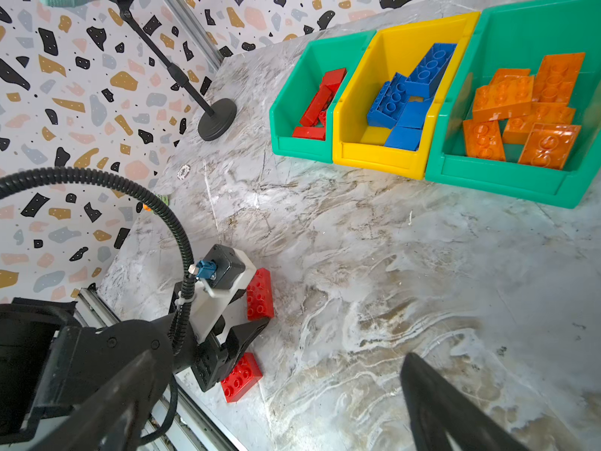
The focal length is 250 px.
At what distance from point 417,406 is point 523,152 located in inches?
11.07

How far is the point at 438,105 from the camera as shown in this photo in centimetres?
27.4

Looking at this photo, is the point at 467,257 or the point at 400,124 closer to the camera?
the point at 467,257

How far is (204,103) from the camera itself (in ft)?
1.875

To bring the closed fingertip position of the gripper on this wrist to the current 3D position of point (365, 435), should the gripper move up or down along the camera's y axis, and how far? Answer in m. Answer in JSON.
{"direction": "down", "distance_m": 0.141}

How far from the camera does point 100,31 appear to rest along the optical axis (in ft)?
1.768

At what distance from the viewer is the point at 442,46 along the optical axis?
1.101 ft

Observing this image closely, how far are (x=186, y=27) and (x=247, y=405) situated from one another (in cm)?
87.1

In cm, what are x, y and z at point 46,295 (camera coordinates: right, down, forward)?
(-60.4, 15.4, 54.1)

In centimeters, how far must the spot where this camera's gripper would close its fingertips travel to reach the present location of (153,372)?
4.7

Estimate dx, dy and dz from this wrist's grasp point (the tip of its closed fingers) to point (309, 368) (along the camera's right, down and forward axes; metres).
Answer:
(0.017, 0.106, 0.205)

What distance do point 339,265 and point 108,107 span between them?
66.3 centimetres

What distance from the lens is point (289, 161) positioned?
0.452 meters

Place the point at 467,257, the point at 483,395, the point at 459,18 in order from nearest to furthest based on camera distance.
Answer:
the point at 483,395
the point at 467,257
the point at 459,18

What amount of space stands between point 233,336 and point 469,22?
42.1 centimetres

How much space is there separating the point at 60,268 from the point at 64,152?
10.15 inches

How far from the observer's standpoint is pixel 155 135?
2.231ft

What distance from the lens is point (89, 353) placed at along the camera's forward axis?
14.5 centimetres

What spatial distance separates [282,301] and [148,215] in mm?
446

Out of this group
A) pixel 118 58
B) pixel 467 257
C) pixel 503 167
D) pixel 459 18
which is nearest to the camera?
pixel 503 167

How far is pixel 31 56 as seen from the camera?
45.7 cm

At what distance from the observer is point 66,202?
0.542 meters

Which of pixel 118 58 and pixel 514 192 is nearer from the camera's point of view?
pixel 514 192

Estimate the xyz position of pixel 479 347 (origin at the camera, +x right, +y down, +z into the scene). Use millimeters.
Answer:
(162, 104, 248)

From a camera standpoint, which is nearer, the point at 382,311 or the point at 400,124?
the point at 382,311

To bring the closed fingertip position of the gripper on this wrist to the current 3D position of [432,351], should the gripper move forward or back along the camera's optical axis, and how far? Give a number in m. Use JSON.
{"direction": "forward", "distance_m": 0.166}

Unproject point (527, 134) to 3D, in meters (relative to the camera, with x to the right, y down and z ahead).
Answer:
(0.234, -0.088, 0.284)
